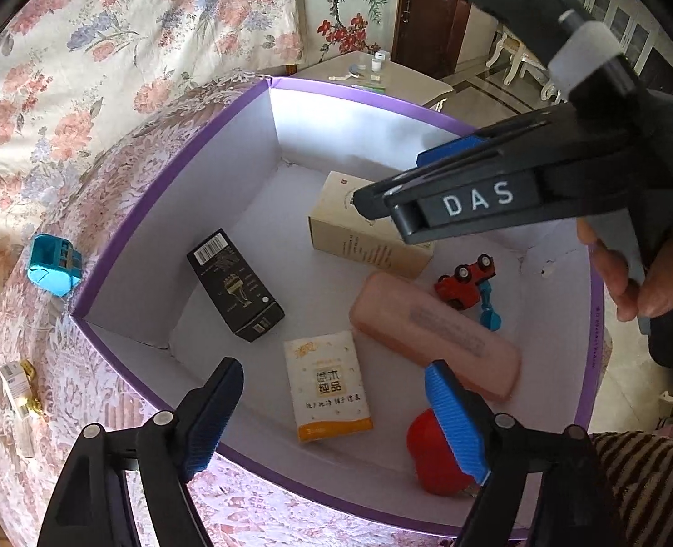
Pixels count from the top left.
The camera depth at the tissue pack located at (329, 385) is 181 mm.
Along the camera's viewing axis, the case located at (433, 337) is 190 mm out.
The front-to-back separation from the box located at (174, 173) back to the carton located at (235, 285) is 37 mm.
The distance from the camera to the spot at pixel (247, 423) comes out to 164 mm.
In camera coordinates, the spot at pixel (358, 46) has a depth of 942 mm.
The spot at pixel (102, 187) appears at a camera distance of 309 mm.
